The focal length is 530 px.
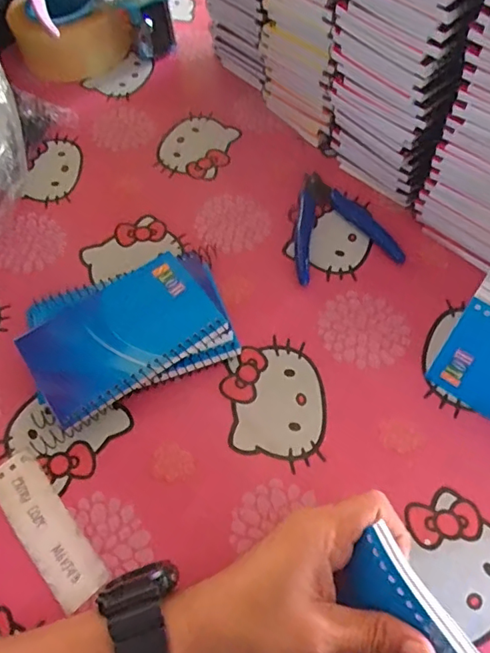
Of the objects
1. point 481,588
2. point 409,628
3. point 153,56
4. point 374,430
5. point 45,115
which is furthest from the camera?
point 153,56

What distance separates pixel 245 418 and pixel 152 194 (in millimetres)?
229

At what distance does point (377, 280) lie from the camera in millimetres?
421

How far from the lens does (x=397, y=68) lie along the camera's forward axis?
0.376 m

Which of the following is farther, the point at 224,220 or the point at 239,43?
the point at 239,43

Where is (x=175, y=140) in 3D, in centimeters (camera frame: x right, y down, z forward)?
(-6.8, -18.2, 51.8)

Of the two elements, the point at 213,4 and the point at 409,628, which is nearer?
the point at 409,628

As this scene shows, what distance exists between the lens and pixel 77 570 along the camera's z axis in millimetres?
324

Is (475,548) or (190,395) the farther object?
(190,395)

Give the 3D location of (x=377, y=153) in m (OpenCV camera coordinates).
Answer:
(0.112, -0.147, 0.450)

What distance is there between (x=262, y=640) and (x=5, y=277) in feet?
1.117

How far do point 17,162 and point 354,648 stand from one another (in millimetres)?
410

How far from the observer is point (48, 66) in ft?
1.795

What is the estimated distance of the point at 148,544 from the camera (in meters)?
0.330

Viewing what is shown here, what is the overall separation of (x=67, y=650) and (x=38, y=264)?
294mm

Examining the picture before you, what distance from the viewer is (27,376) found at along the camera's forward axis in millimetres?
384

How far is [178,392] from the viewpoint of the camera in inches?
14.84

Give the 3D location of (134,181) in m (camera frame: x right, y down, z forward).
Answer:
(-0.101, -0.132, 0.482)

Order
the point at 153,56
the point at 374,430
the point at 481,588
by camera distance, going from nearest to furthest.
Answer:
the point at 481,588 < the point at 374,430 < the point at 153,56

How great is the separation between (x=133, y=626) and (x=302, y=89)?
44.2 cm

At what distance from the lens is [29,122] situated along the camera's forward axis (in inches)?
19.37

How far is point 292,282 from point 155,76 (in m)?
0.313

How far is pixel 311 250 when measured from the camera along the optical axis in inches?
17.05
